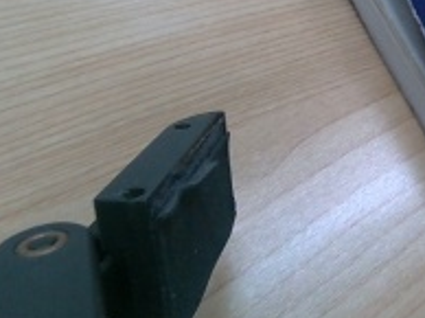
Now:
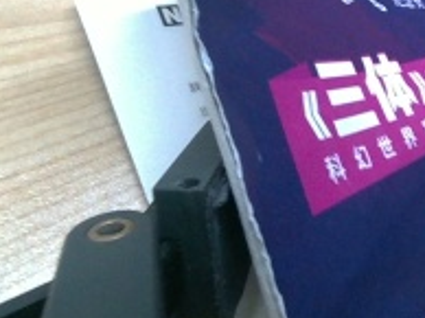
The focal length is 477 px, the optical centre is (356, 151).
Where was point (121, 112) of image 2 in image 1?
out of view
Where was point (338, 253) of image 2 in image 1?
out of view
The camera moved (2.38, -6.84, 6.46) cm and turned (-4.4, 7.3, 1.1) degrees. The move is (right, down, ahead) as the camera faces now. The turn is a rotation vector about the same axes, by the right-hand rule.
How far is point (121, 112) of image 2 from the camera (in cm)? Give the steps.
Same point in image 1: out of view, so can't triangulate
Estimated depth: about 10.9 cm
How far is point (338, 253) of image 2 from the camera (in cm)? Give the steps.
Same point in image 1: out of view, so can't triangulate
Estimated depth: about 8.3 cm
